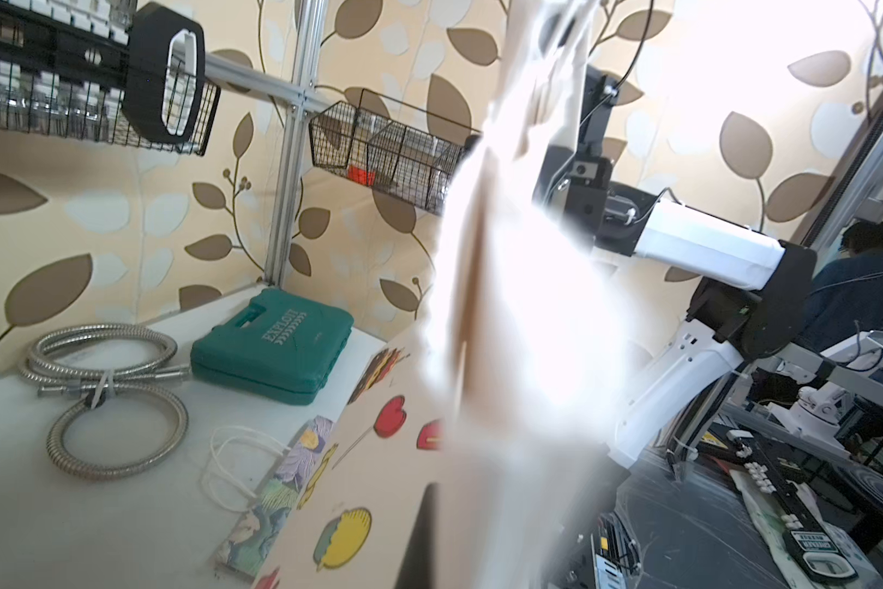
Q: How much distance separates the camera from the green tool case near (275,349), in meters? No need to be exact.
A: About 0.59 meters
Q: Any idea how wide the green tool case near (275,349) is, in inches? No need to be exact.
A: About 8 inches
